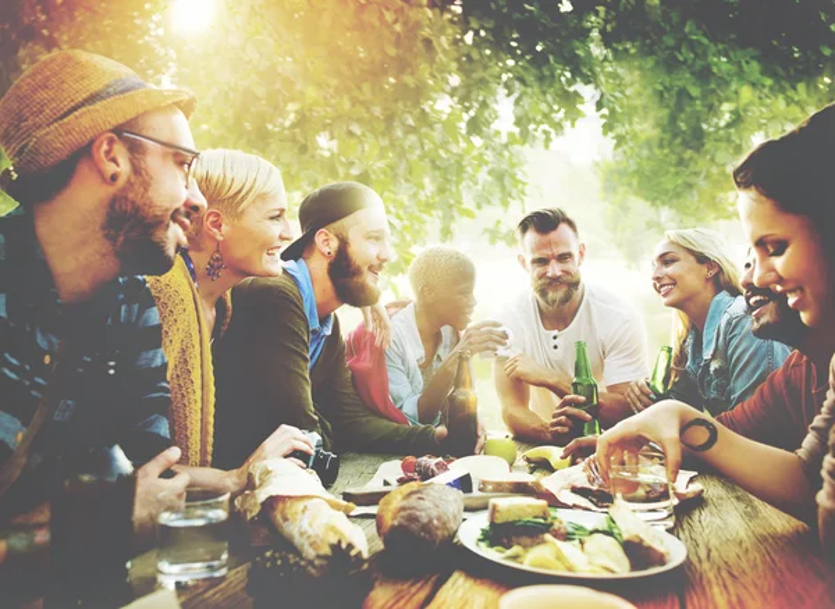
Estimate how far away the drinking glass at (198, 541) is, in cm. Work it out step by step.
Edge pixels: (193, 499), (193, 584)
Physical size ≈ 11.1 cm
Size in pixels = 584 - 499 = 85 px
Focal length ≈ 680 px
Distance = focal length · physical size / size in pixels = 680 · 11.1 / 85 = 88.8 cm
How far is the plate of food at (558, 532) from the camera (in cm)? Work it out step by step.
Edge pixels: (457, 531), (687, 549)
Physical size ≈ 30.8 cm
Size in pixels = √((687 - 457)² + (549 - 531)²) = 231 px
Distance = focal length · physical size / size in pixels = 680 · 30.8 / 231 = 90.7 cm
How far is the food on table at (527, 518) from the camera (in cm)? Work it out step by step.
Edge pixels: (488, 527), (564, 525)
Physical size ≈ 10.6 cm
Size in pixels = √((564 - 488)² + (527 - 525)²) = 76 px
Distance = focal length · physical size / size in pixels = 680 · 10.6 / 76 = 94.8 cm
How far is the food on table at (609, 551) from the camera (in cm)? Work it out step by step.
Edge pixels: (582, 545), (630, 562)
Physical size ≈ 6.6 cm
Size in pixels = √((630 - 582)² + (562 - 545)²) = 51 px
Distance = focal length · physical size / size in pixels = 680 · 6.6 / 51 = 88.0 cm
